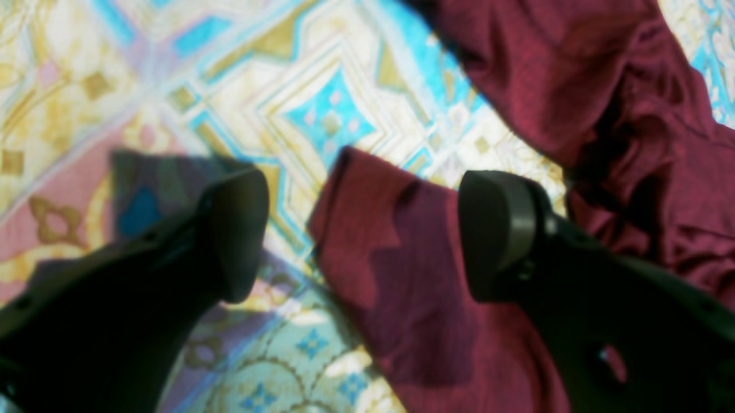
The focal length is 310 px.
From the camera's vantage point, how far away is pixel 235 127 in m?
0.113

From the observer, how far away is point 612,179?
16.5 centimetres

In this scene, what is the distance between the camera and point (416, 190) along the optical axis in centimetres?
14.2

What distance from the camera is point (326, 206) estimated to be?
5.05 inches

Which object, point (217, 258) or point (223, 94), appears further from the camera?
point (223, 94)

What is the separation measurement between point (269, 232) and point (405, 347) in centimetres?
7.9

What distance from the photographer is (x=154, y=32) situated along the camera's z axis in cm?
10.2

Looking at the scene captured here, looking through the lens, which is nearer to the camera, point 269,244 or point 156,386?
point 156,386

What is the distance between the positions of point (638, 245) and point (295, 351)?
177 mm

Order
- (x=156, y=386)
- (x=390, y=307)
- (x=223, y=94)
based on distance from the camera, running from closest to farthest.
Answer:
(x=156, y=386) < (x=223, y=94) < (x=390, y=307)

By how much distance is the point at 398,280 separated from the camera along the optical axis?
0.132 meters

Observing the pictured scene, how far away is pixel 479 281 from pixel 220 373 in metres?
0.102

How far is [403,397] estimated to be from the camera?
5.65 inches

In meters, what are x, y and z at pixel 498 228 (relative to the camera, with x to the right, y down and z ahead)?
(0.031, 0.005, 0.077)

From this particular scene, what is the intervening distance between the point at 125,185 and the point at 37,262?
0.034 meters

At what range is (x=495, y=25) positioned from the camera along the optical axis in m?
0.144

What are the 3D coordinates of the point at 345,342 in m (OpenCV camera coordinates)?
(-0.012, 0.058, 0.135)

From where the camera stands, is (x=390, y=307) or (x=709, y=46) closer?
(x=390, y=307)

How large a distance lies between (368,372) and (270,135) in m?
0.110

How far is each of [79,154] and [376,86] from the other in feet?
0.349

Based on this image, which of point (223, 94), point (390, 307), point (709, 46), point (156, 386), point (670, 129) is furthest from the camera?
point (709, 46)

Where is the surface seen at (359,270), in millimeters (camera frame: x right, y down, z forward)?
(-6, 26, 134)

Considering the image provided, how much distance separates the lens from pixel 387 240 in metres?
0.135
